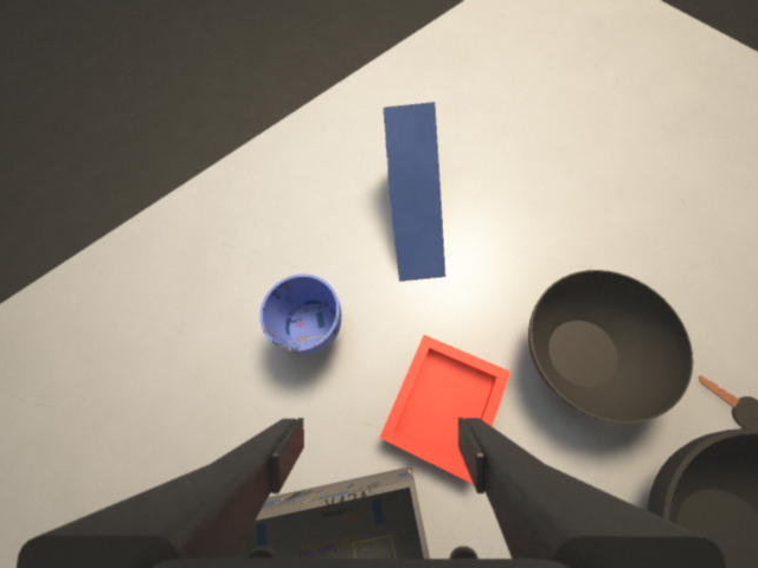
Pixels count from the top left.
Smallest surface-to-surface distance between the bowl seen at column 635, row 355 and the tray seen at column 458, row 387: 0.8 inches
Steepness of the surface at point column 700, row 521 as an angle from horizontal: 0 deg
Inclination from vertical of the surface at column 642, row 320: 33 deg
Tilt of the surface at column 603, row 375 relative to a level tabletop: 2 deg
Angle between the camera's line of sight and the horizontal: 68 deg
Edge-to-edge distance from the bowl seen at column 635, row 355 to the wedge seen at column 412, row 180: 3.5 inches
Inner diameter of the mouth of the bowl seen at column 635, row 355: 4.7 inches
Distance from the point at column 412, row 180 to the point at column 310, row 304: 6.0 inches
